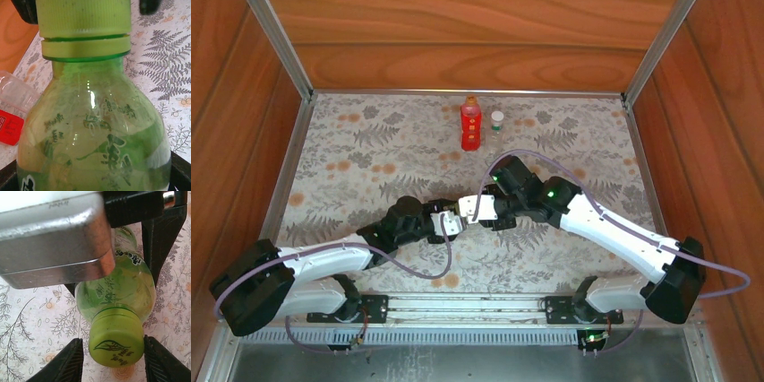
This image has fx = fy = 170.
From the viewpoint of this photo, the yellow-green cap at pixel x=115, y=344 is 8.3 cm away.
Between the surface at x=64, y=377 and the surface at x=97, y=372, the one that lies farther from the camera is the surface at x=97, y=372.
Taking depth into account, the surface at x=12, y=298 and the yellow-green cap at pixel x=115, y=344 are 20.6 cm apart.
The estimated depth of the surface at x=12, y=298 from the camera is 24.6 cm.
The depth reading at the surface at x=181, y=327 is 32.9 cm.
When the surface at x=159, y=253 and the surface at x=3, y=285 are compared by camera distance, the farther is the surface at x=3, y=285.
